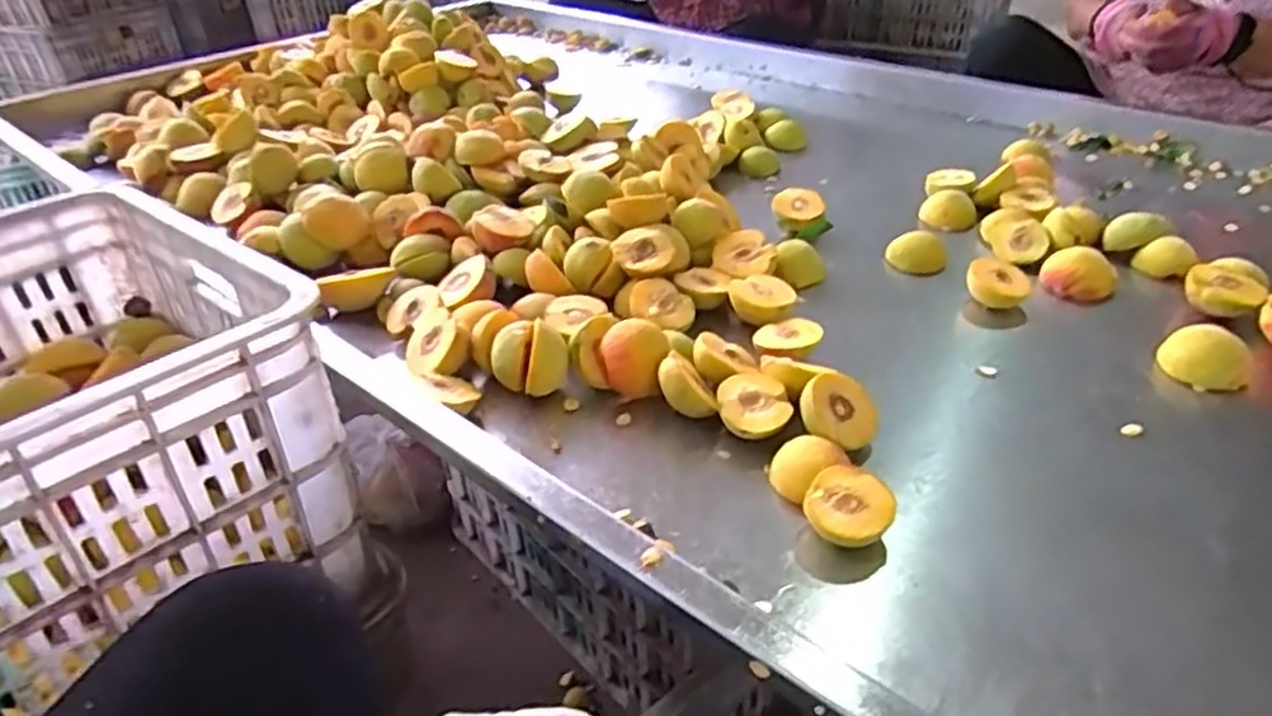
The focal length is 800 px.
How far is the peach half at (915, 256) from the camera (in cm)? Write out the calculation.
Endpoints: (883, 253), (947, 253)
Actual size ~ 6.7 cm
Apparent size = 947 - 883 = 64 px
Depth = focal length * actual size / apparent size = 800 * 6.7 / 64 = 83.8 cm
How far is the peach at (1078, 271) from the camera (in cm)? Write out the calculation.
Endpoints: (1037, 274), (1118, 274)
Actual size ~ 8.1 cm
Apparent size = 1118 - 1037 = 81 px
Depth = focal length * actual size / apparent size = 800 * 8.1 / 81 = 80.0 cm
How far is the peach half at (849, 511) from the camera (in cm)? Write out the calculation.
Endpoints: (801, 505), (897, 505)
Actual size ~ 6.4 cm
Apparent size = 897 - 801 = 96 px
Depth = focal length * actual size / apparent size = 800 * 6.4 / 96 = 53.3 cm
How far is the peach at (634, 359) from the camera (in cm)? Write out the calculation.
Endpoints: (634, 318), (634, 399)
Actual size ~ 6.8 cm
Apparent size = 399 - 318 = 81 px
Depth = focal length * actual size / apparent size = 800 * 6.8 / 81 = 67.2 cm
